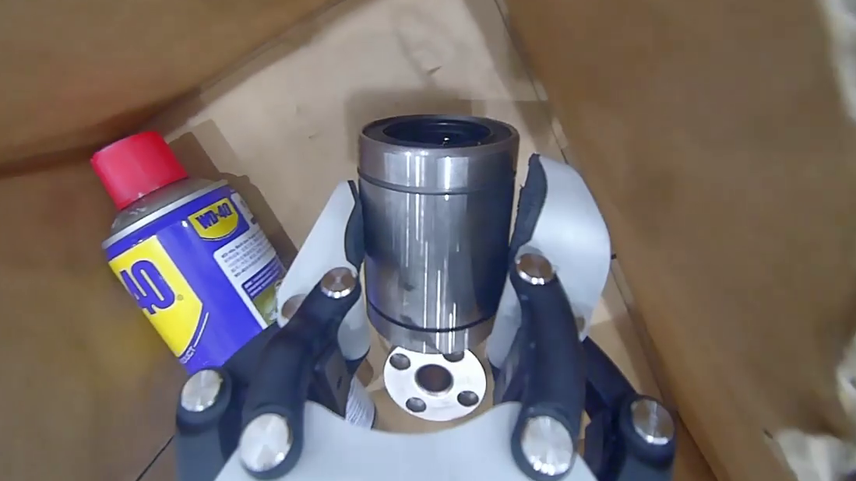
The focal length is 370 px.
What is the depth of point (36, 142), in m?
0.148
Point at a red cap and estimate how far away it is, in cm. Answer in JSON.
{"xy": [136, 166], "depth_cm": 16.1}
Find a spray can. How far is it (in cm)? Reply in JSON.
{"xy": [184, 245], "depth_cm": 15.3}
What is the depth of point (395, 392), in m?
0.194
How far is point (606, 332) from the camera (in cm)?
20.2
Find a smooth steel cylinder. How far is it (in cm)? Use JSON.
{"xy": [438, 180], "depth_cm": 10.0}
